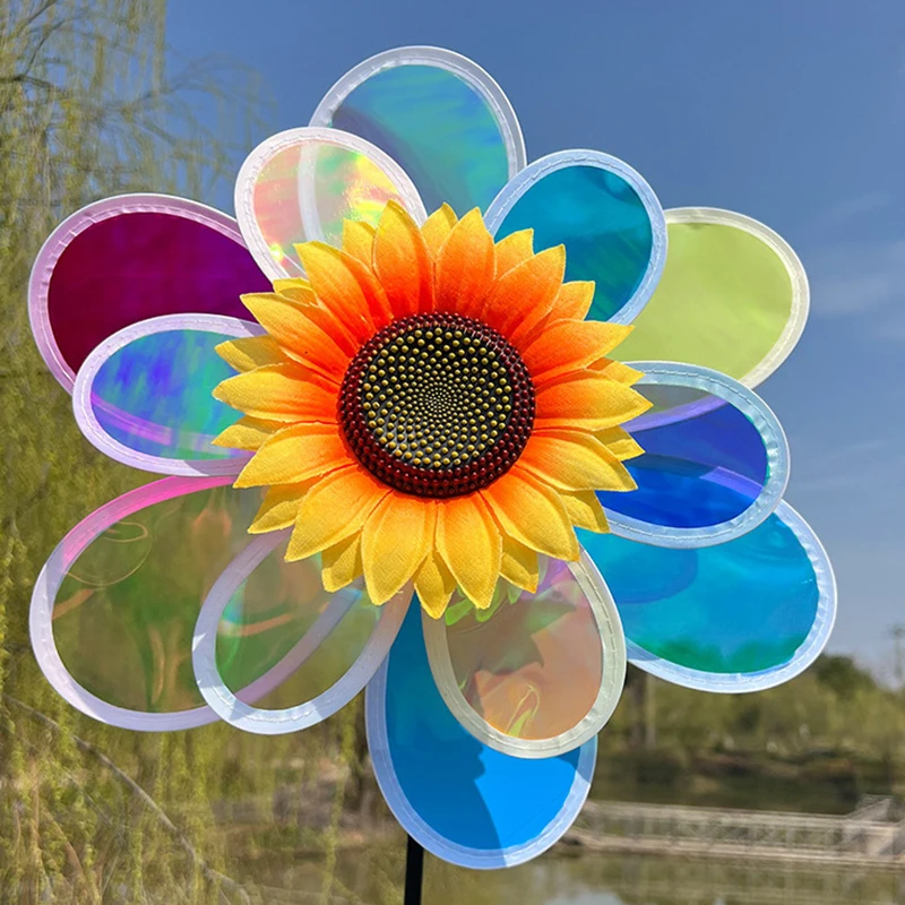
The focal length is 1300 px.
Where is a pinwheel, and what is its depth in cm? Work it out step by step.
Location: (425, 455)
Edges: (52, 370), (816, 540)
Size in the image = √((816 − 52)² + (540 − 370)²) = 783 px
Real size ≈ 36.7 cm
Depth = focal length × real size / size in the image = 1300 × 36.7 / 783 = 60.9 cm
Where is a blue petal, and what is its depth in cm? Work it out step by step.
Location: (464, 770)
Edges: (369, 687), (548, 847)
Size in the image = √((548 − 369)² + (847 − 687)²) = 240 px
Real size ≈ 11.3 cm
Depth = focal length × real size / size in the image = 1300 × 11.3 / 240 = 61.2 cm
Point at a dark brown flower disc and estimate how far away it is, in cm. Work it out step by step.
Location: (437, 404)
Edges: (339, 402), (532, 408)
Size in the image = √((532 − 339)² + (408 − 402)²) = 193 px
Real size ≈ 8.5 cm
Depth = focal length × real size / size in the image = 1300 × 8.5 / 193 = 57.3 cm
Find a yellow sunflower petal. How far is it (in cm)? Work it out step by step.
Location: (281, 394)
Edges: (215, 388), (335, 398)
Size in the image = √((335 − 215)² + (398 − 388)²) = 120 px
Real size ≈ 5.3 cm
Depth = focal length × real size / size in the image = 1300 × 5.3 / 120 = 57.4 cm
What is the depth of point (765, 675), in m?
0.604
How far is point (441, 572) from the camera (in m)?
0.562
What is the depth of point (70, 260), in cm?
61.4
